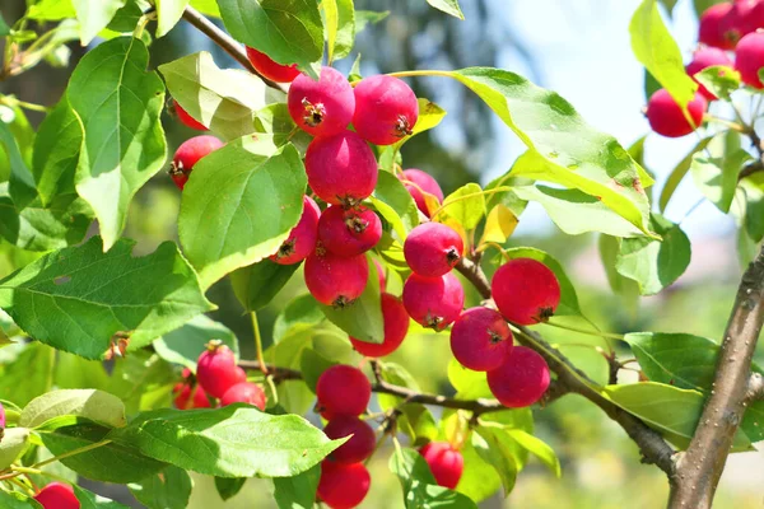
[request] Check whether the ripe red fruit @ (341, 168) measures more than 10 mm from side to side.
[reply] Yes
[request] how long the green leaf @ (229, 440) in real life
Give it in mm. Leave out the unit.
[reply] 67
